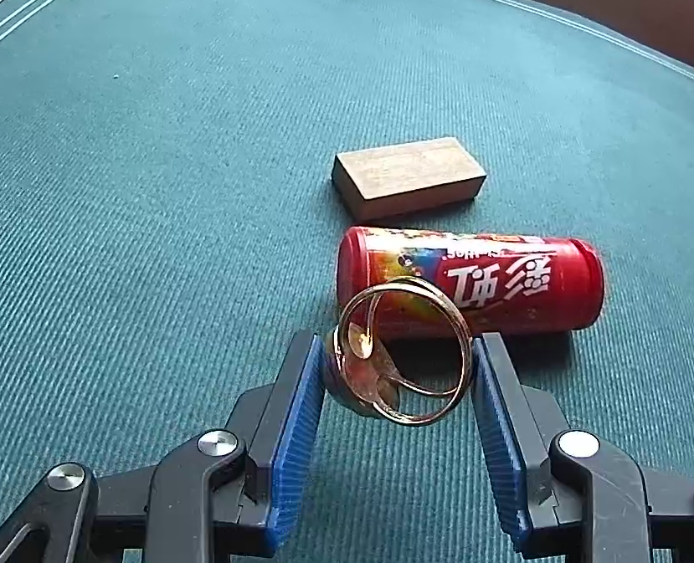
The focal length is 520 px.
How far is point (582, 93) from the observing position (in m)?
0.317

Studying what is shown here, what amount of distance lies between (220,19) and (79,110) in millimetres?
122

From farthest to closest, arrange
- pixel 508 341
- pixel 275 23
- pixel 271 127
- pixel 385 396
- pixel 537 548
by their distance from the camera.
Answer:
pixel 275 23
pixel 271 127
pixel 508 341
pixel 385 396
pixel 537 548

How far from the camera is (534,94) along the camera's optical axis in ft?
0.973

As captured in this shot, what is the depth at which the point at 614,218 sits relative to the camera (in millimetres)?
233

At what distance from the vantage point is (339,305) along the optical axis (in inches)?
6.47

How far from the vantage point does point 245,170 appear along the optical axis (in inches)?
8.06

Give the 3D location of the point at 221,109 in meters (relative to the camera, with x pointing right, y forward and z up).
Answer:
(-0.060, 0.226, 0.079)

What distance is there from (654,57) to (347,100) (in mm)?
395

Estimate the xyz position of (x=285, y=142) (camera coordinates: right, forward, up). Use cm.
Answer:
(-2.8, 21.9, 6.0)

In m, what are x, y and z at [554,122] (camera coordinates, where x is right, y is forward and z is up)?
(0.124, 0.280, 0.093)

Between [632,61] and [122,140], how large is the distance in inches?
17.35

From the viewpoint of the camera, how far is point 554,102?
295 mm

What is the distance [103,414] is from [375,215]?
0.121 m

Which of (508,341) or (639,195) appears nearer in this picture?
(508,341)

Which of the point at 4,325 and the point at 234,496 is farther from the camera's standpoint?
the point at 4,325

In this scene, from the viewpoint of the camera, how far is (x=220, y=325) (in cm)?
15.9

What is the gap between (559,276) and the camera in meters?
0.160

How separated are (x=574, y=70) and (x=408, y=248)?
0.933 ft

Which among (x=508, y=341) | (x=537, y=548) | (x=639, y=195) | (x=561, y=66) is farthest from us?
(x=561, y=66)

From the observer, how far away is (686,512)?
0.062 meters

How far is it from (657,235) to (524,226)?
85 millimetres

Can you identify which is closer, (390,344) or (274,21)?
(390,344)
